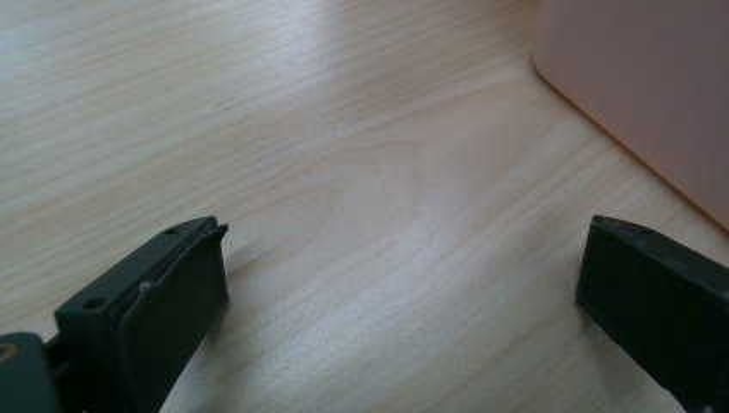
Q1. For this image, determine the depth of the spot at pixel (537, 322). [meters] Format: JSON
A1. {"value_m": 0.095}

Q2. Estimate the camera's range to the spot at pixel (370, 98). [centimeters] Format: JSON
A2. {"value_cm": 12.8}

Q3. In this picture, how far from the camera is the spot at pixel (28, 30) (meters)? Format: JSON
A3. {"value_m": 0.142}

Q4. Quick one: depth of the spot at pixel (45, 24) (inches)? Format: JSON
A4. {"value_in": 5.7}

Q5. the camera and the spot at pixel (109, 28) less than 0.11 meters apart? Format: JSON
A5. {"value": false}

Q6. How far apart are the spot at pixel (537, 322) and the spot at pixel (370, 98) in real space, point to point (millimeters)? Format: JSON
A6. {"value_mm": 85}

